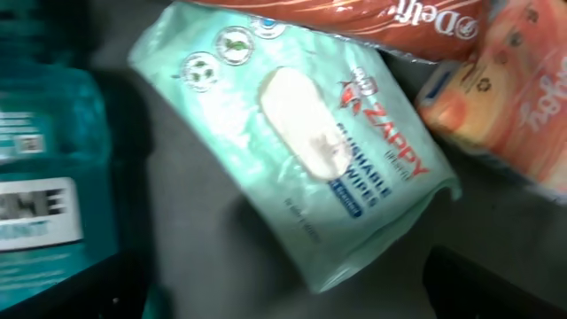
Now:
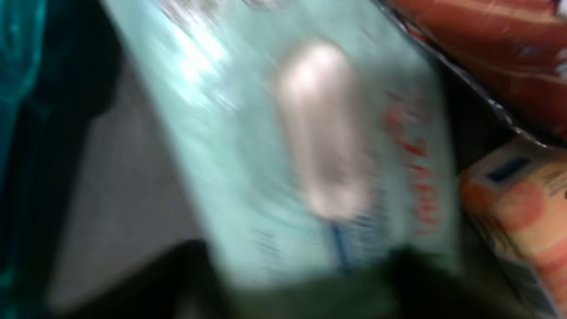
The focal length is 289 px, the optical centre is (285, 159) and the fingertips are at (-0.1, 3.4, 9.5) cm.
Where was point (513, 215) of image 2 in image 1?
[449, 118]
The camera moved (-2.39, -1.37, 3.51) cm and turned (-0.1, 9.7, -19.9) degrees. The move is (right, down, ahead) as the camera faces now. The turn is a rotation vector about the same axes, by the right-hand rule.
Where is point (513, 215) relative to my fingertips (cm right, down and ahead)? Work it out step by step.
In image 1: (449, 118)
Lens distortion: small
Without the rotation = (449, 118) rotated by (0.1, -9.7, 19.9) degrees = (394, 166)
Disparity in x = 394 - 513 = -119 px
Pixels from centre = 394 - 285 = 109 px
Depth = (focal length * move right - pixels from centre * move ahead) / disparity = (289 * (-2.39) - 109 * 3.51) / (-119) = (-690.71 - 382.59) / (-119) = -1073.3 / (-119) = 9.0 cm
Right of the camera = (x - centre x) * depth / focal length = (513 - 285) * 9.0 / 289 = 7.1 cm
Down from the camera = (y - centre y) * depth / focal length = (215 - 159) * 9.0 / 289 = 1.7 cm
Offset = (right, down, depth) - fingertips = (7.1, 1.7, 9.0) - (-0.1, 3.4, 9.5) = (7.2, -1.7, -0.5) cm
If I closed now, would that point be between the fingertips? no
